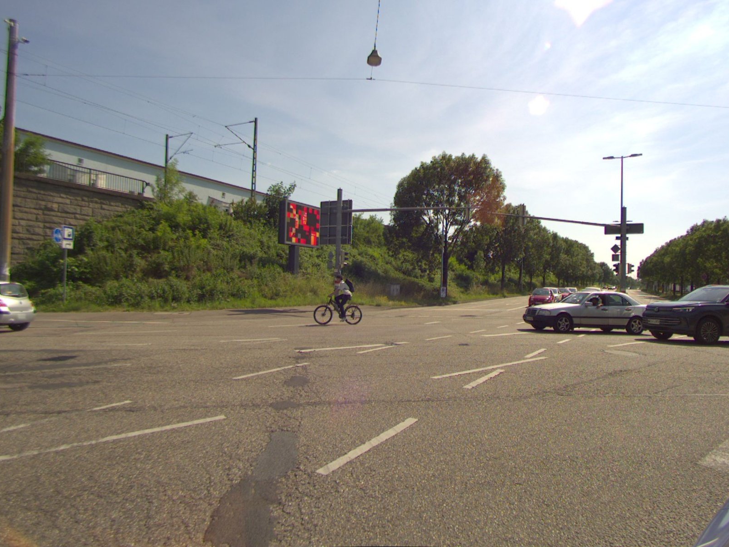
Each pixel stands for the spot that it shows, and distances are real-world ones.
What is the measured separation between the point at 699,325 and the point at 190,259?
2257 cm

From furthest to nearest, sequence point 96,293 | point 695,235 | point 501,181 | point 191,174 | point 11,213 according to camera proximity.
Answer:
point 191,174, point 695,235, point 501,181, point 11,213, point 96,293

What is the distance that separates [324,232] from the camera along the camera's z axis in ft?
84.5

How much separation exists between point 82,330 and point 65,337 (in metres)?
2.39

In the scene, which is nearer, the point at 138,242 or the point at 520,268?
the point at 138,242

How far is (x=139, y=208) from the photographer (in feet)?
94.8

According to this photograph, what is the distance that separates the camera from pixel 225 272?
25.5 meters

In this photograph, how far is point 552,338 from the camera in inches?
473

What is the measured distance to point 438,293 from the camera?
127ft

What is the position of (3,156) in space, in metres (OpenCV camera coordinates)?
(-14.81, -4.62, 19.29)

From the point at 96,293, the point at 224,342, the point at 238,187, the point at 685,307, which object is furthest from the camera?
the point at 238,187

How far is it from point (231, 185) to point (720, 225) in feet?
203

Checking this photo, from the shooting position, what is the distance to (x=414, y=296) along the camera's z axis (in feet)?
120

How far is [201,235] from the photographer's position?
2823cm

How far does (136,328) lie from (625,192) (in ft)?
97.0

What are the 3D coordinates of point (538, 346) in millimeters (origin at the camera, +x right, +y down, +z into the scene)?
(3815, 1524, 9725)

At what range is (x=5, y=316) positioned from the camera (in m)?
12.9

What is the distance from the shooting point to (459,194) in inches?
1530

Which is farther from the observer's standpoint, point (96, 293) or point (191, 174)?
point (191, 174)

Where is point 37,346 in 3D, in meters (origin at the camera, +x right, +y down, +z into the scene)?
(-6.83, 1.47, 9.82)

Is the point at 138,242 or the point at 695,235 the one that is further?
the point at 695,235

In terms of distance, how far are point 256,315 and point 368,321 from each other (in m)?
5.41

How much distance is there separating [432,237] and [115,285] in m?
30.2
